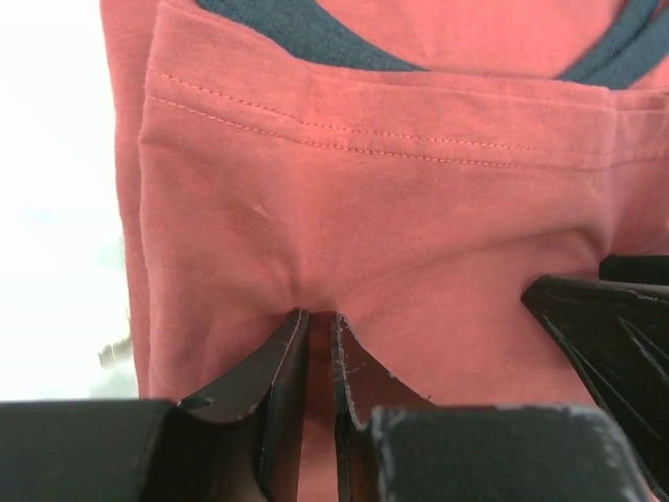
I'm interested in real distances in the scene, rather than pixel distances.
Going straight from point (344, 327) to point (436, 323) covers 5 cm.
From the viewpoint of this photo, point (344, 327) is 12 cm away.
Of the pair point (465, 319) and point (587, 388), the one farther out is point (465, 319).
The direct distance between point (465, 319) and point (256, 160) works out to 10 cm.
